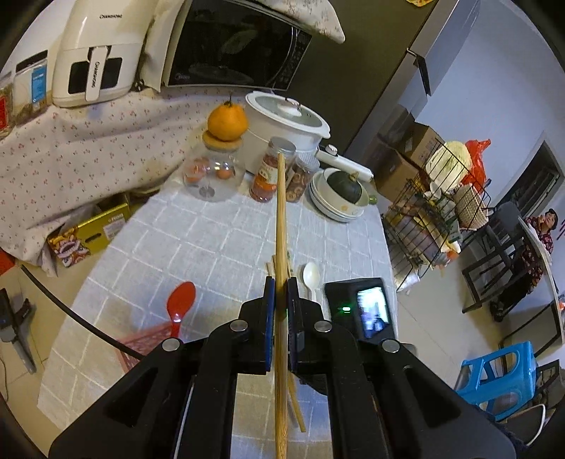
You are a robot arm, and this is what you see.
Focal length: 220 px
Guess how far the surface at (x=379, y=164) is from the lens. No need to be exact.
I'd say 143 cm.

Tell me the distance from the viewpoint to the surface at (x=267, y=138). No need to be exact.
The camera is 46 cm from the surface at (x=267, y=138).

Which is closer to where the photo was taken from, the surface at (x=418, y=147) or the surface at (x=215, y=69)?
the surface at (x=215, y=69)

What's the z-distance of the surface at (x=416, y=89) from the camera? No need to be exact.
Approximately 65 cm.

Which object, the surface at (x=262, y=309) or the surface at (x=261, y=79), has more distance to the camera?
That would be the surface at (x=261, y=79).

how far the surface at (x=261, y=79) from the surface at (x=262, y=309)
No need to be exact.
Straight line: 68 cm.

